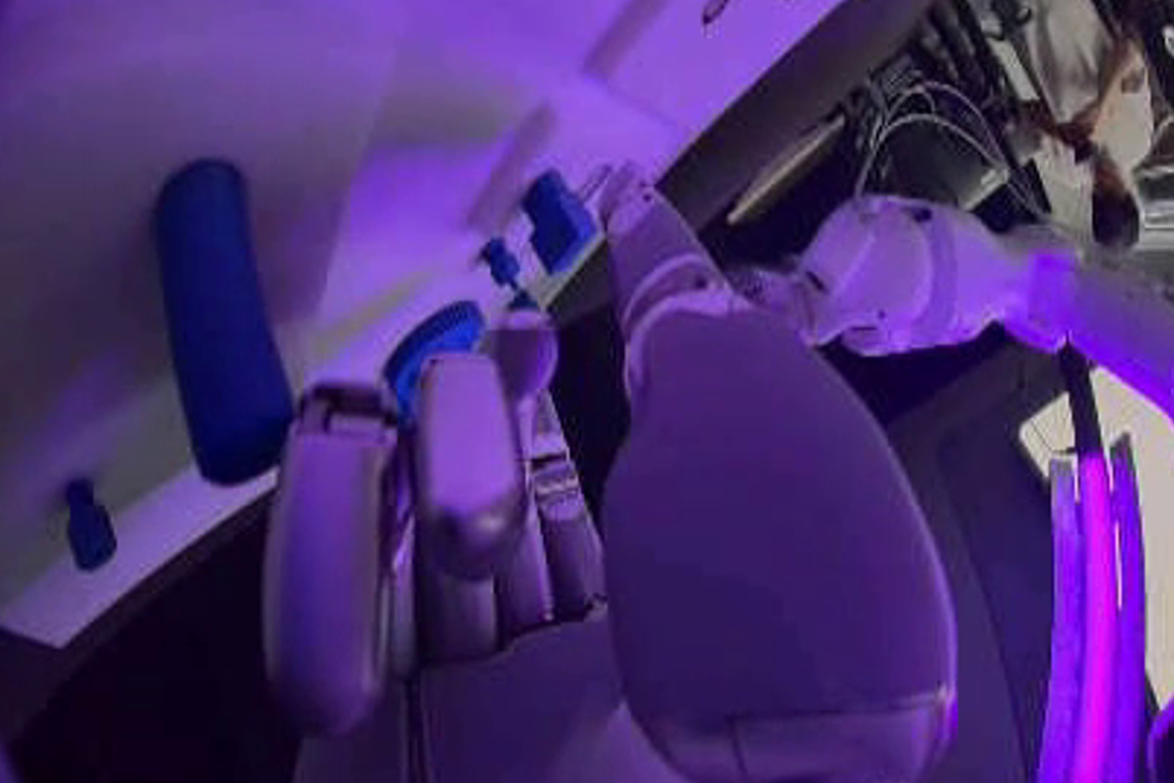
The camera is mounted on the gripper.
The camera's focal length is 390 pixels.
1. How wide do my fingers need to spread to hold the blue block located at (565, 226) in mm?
21 millimetres
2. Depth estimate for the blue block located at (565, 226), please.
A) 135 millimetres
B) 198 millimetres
A
